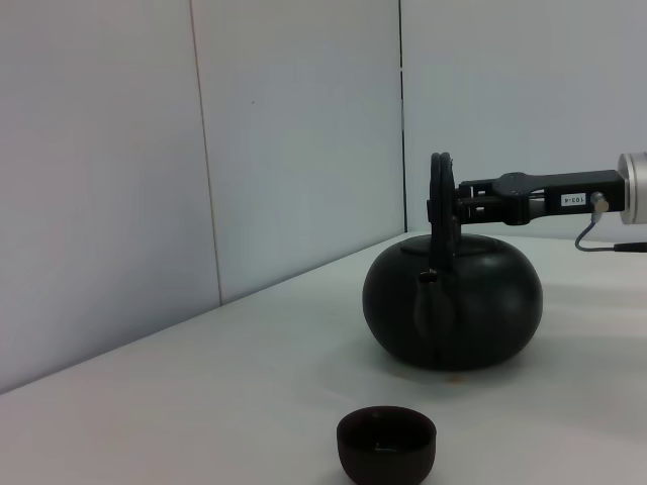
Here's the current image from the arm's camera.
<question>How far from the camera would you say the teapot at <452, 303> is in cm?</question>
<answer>41.5 centimeters</answer>
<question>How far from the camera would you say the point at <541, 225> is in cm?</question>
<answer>87.8 centimeters</answer>
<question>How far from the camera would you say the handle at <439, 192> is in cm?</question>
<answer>43.0 centimeters</answer>
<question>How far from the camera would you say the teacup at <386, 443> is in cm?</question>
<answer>34.6 centimeters</answer>
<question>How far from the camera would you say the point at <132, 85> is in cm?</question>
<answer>55.8 centimeters</answer>
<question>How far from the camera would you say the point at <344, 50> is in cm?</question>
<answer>80.7 centimeters</answer>
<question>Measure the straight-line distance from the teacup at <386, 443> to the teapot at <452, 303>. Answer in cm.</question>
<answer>11.2 centimeters</answer>
